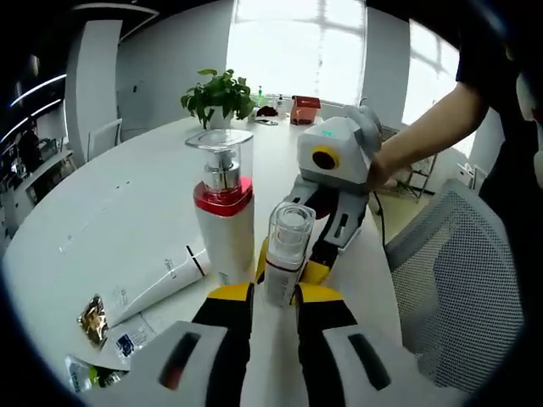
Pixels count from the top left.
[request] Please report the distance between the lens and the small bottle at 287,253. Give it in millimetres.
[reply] Around 121 mm.
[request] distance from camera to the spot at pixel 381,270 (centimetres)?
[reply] Around 22 cm.
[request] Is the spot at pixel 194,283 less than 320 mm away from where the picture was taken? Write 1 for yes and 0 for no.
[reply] 1
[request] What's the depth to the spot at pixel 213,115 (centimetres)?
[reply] Around 77 cm.
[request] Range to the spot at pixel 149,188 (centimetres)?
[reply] Around 35 cm.
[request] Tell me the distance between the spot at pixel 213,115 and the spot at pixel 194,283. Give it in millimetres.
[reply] Around 812 mm.
